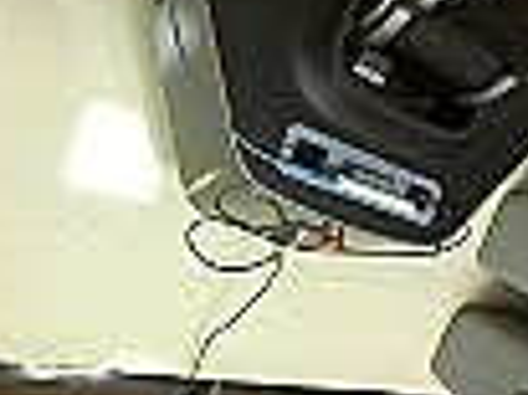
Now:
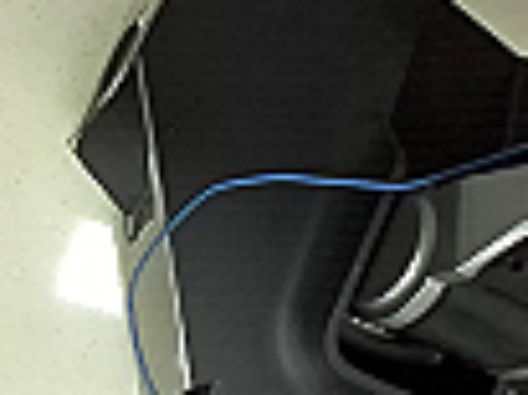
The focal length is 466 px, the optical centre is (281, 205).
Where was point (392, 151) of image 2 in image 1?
out of view
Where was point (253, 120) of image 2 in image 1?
out of view
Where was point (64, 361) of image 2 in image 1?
[105, 155]
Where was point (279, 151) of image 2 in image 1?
out of view
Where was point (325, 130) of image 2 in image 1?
out of view
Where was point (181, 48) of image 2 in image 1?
out of view
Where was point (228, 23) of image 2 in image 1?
out of view
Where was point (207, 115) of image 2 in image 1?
out of view
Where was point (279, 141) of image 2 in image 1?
out of view
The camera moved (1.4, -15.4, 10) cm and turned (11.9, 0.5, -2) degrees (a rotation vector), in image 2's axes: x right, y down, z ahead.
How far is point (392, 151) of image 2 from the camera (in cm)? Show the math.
Match in image 1: out of view, so can't triangulate
Depth by eye ~ 39.7 cm
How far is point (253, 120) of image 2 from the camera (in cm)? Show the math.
Match in image 1: out of view, so can't triangulate
Depth by eye ~ 37.6 cm
